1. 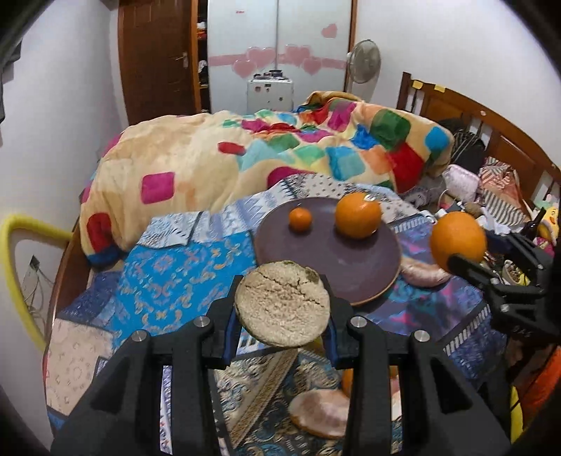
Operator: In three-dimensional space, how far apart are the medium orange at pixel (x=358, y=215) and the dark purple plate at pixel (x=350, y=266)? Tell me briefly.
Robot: The distance is about 0.066 m.
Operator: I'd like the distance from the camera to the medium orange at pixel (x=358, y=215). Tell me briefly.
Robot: Somewhere near 0.262 m.
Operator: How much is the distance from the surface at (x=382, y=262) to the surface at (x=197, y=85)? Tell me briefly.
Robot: Roughly 1.937 m.
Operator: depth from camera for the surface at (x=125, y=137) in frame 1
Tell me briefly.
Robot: About 0.518 m from the camera.
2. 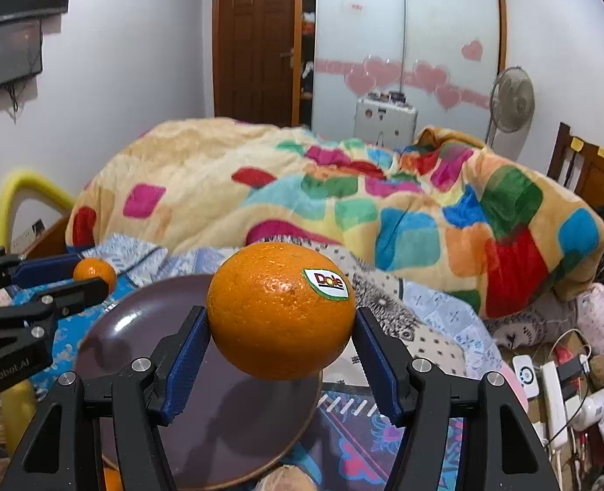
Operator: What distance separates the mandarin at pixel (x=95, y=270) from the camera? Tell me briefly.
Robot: I'd say 0.132 m.
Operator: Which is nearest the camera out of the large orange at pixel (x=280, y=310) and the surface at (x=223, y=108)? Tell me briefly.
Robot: Should be the large orange at pixel (x=280, y=310).
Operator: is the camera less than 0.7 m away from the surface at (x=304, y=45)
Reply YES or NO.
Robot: NO
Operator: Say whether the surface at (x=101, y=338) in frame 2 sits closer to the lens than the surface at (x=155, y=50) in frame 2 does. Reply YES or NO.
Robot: YES
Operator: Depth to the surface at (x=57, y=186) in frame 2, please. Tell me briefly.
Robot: About 0.867 m from the camera.
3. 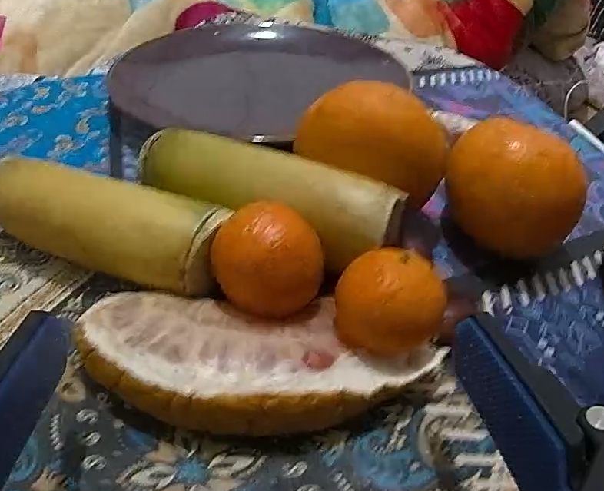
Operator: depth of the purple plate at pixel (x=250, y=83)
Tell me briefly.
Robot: 0.297 m or so.
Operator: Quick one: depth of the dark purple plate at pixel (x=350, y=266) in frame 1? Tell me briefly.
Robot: The depth is 0.257 m.
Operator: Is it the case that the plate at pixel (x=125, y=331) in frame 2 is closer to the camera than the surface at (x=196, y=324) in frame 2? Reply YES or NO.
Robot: NO
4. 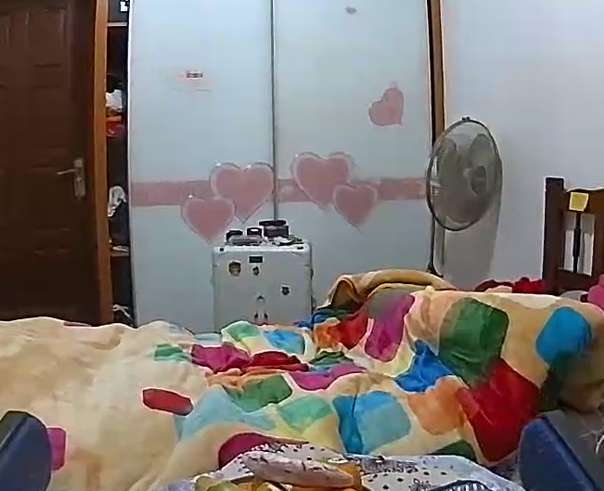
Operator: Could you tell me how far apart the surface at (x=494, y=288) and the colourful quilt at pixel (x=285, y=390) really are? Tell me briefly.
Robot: approx 0.985 m
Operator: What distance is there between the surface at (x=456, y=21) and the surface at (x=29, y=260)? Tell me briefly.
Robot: Straight line: 2.336 m.
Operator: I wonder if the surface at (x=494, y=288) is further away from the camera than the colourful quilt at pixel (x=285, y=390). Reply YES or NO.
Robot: YES
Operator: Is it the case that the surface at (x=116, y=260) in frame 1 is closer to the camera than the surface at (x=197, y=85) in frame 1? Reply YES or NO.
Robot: YES
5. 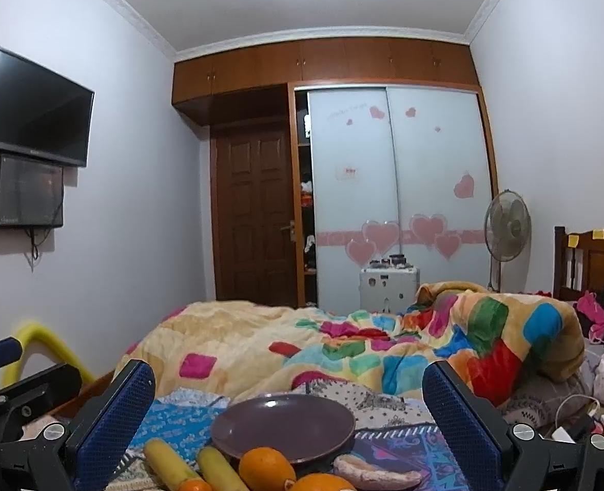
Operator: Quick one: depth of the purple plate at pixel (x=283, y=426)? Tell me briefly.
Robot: Depth: 0.394 m.
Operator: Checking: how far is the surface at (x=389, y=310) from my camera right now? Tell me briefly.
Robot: 1.812 m from the camera.
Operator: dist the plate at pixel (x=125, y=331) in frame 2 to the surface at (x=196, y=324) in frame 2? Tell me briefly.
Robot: About 0.153 m, straight-line.
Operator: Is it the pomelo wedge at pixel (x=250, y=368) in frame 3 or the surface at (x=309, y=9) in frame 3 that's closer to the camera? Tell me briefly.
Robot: The pomelo wedge at pixel (x=250, y=368) in frame 3 is nearer the lens.
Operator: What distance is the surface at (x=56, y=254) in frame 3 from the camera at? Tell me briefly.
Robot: Somewhere near 0.163 m.
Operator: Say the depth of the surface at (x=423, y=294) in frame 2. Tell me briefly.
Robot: 0.365 m from the camera.
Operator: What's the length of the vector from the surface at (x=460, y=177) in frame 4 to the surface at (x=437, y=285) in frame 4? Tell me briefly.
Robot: About 0.795 m.
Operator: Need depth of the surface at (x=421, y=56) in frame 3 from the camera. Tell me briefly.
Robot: It's about 0.361 m away.
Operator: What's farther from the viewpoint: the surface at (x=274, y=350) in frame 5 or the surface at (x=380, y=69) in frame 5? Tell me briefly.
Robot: It would be the surface at (x=380, y=69) in frame 5.
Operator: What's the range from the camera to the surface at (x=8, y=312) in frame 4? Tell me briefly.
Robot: The camera is 2.609 m from the surface at (x=8, y=312) in frame 4.
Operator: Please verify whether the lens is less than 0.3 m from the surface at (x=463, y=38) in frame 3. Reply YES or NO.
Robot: NO
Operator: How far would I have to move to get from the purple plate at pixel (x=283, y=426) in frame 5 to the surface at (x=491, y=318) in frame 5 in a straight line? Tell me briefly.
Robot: approx 0.583 m
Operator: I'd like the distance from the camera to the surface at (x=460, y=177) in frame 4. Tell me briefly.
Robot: I'd say 2.045 m.
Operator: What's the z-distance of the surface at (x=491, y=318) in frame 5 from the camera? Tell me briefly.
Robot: Somewhere near 0.679 m.
